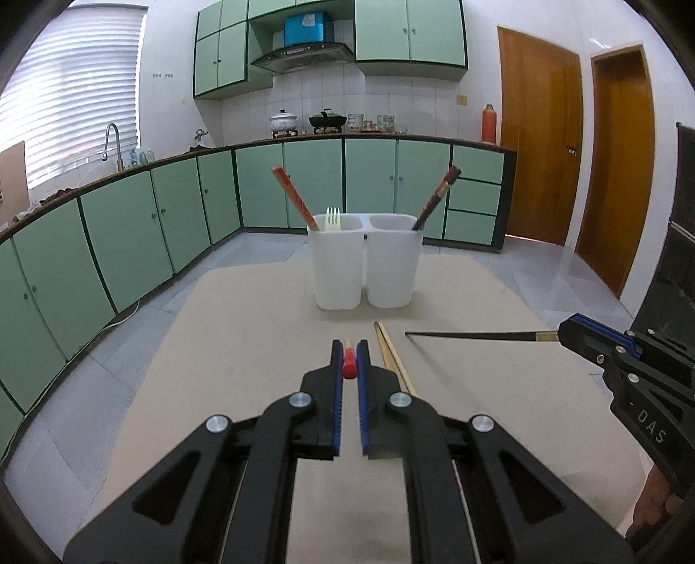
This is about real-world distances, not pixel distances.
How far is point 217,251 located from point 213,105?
5.431 feet

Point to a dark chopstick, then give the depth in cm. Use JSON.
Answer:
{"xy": [436, 197], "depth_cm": 28.3}

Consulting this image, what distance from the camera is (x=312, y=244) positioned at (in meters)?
0.332

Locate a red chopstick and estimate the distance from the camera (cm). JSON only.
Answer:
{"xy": [292, 197], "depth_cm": 27.6}

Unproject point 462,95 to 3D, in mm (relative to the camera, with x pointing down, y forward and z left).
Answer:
(-1593, 1678, -955)

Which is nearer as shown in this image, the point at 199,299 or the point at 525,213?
the point at 199,299

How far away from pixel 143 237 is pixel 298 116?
1.752m

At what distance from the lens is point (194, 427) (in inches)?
8.19

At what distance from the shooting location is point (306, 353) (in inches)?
12.24

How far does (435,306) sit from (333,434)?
0.352m

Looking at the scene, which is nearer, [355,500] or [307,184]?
[355,500]

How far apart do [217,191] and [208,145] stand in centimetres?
82.5

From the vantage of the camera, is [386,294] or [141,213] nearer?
[386,294]

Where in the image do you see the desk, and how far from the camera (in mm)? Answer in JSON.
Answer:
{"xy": [243, 329], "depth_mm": 347}

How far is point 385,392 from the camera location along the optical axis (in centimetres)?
8.0

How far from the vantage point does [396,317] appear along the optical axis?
367 millimetres

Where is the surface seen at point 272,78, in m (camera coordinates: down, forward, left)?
(-1.971, 1.910, 0.735)

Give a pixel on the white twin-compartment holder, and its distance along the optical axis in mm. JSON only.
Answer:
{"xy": [364, 261], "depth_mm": 365}

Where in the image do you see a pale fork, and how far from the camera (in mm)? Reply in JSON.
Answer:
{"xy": [332, 218], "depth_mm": 375}

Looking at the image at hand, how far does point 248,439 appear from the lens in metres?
0.060

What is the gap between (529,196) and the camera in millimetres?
1945

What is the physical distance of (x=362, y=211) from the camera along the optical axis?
1.904 metres

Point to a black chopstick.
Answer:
(472, 335)
